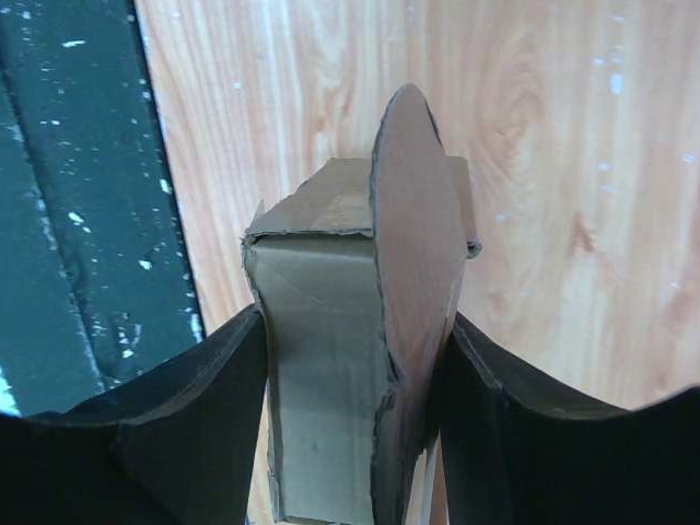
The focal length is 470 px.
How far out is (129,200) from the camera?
0.230 metres

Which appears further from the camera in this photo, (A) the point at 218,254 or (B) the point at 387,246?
(A) the point at 218,254

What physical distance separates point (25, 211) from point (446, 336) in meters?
0.220

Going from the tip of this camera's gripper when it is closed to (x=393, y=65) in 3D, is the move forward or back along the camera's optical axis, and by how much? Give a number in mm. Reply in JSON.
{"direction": "forward", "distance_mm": 60}

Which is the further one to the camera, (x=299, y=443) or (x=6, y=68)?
(x=6, y=68)

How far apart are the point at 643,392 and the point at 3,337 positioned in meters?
0.367

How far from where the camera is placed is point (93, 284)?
245mm

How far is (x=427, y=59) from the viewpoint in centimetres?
20.8

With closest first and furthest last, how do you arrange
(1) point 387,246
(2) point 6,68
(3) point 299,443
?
(1) point 387,246, (3) point 299,443, (2) point 6,68

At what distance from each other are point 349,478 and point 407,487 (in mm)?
40

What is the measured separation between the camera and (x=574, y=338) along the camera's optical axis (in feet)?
0.863

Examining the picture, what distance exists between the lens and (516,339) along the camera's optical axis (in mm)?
263

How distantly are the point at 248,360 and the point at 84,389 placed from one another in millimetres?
211

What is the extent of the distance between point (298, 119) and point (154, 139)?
68 millimetres

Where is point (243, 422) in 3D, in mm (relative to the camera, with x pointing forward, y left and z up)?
(103, 23, -35)

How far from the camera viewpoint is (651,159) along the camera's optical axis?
22.5 centimetres

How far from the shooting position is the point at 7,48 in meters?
0.202

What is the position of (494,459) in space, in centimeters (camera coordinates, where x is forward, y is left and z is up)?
(7.0, -2.2, -3.0)

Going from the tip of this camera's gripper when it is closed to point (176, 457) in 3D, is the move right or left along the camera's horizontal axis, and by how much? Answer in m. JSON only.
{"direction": "left", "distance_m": 0.018}

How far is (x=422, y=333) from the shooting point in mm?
98

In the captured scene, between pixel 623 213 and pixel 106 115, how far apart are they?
255 mm

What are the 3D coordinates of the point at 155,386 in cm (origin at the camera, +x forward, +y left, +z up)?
(8.1, 3.4, -2.2)

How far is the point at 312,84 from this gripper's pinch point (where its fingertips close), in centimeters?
11.7

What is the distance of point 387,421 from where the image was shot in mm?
97

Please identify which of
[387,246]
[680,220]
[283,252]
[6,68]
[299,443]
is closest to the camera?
[387,246]

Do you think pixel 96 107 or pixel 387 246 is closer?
pixel 387 246

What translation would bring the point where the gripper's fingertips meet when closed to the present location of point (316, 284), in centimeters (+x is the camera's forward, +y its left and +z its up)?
(-2.9, 0.2, 1.1)
